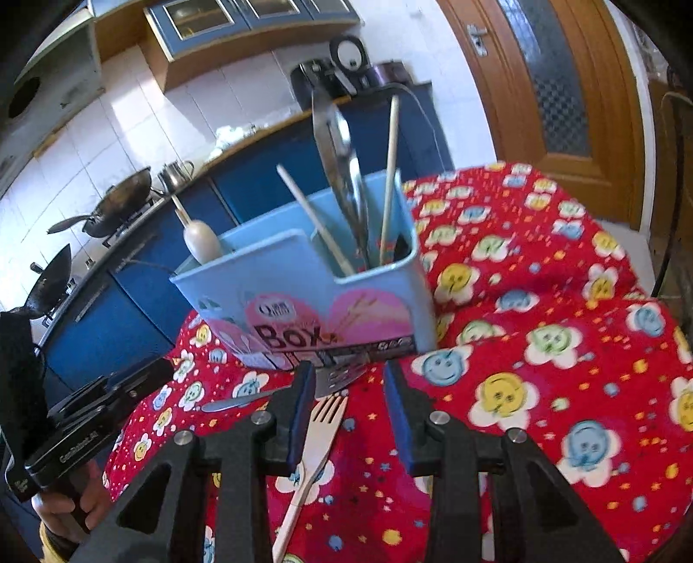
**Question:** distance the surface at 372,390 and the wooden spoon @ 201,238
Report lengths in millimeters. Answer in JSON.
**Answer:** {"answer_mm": 189}

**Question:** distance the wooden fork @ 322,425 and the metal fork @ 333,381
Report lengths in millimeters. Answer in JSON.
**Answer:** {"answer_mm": 38}

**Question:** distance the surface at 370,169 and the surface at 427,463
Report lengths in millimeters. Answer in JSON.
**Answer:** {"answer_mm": 1080}

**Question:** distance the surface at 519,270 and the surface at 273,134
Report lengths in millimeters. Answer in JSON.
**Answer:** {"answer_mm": 789}

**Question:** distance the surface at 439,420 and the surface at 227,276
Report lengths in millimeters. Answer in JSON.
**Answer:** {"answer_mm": 146}

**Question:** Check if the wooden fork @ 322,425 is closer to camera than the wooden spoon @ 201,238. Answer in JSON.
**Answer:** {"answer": true}

